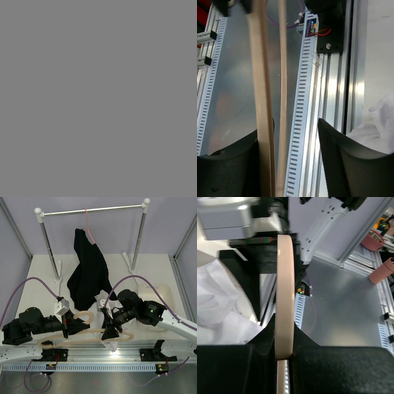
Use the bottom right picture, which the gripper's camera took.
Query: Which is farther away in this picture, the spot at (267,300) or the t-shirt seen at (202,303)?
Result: That would be the spot at (267,300).
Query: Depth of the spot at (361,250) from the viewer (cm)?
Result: Estimated at 103.4 centimetres.
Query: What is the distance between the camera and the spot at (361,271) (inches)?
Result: 35.0 inches or so.
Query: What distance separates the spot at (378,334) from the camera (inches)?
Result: Maybe 26.1 inches.
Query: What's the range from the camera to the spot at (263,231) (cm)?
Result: Its depth is about 16.6 centimetres.
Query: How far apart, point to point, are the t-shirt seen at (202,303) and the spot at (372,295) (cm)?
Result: About 72.9 centimetres, straight-line.
